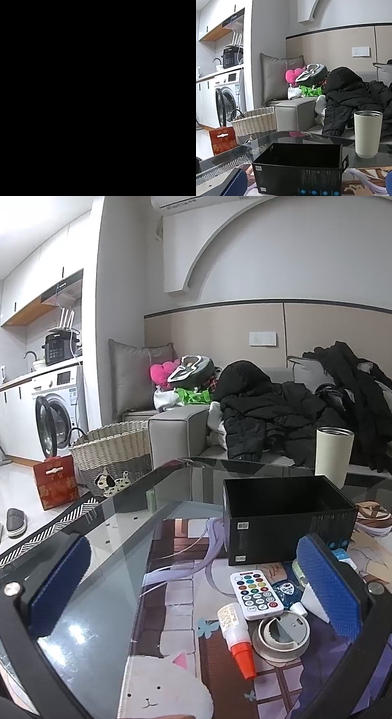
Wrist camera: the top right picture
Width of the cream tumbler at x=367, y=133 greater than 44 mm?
yes
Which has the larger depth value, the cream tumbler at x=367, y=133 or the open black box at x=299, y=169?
the cream tumbler
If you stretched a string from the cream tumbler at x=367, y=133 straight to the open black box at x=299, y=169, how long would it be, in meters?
0.24 m
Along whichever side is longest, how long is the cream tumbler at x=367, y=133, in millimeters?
141 mm
